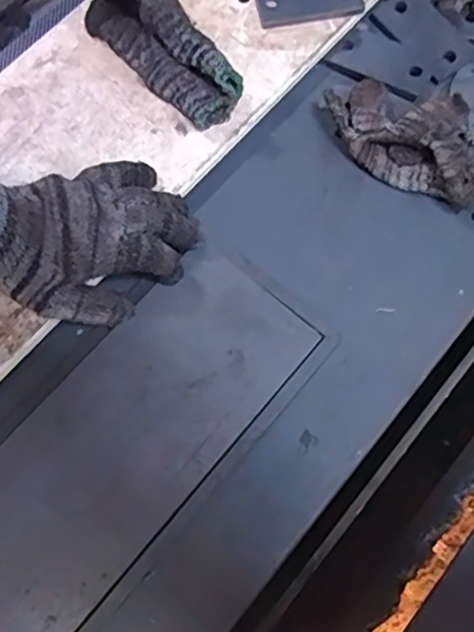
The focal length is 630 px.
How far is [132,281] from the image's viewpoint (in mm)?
525

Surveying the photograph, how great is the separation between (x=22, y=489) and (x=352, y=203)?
14.29 inches

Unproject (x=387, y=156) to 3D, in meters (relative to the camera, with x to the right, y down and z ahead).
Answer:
(0.133, -0.142, 0.566)

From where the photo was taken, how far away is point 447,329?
0.528 m

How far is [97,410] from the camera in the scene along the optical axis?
1.605 ft

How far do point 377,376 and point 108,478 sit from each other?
229mm

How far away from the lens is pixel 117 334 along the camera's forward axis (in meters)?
0.504

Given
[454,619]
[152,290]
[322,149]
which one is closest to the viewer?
[454,619]

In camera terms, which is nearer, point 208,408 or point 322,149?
point 208,408

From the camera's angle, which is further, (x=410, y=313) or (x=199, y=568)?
(x=410, y=313)

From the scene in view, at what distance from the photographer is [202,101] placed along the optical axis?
21.57 inches

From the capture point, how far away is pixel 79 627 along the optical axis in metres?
0.442

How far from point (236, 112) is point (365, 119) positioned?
114mm

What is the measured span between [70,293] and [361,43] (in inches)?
14.96

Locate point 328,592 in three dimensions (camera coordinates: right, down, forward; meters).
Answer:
(0.090, 0.272, 0.624)

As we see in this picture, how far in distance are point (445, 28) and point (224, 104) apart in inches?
9.58

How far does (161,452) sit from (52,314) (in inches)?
5.35

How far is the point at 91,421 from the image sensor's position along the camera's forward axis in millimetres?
487

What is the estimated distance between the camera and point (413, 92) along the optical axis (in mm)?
587

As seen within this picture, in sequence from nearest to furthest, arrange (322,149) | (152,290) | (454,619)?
1. (454,619)
2. (152,290)
3. (322,149)

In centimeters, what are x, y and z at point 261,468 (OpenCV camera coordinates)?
(1.8, 11.8, 48.6)

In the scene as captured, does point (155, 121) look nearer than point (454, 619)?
No

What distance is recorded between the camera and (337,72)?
1.988ft
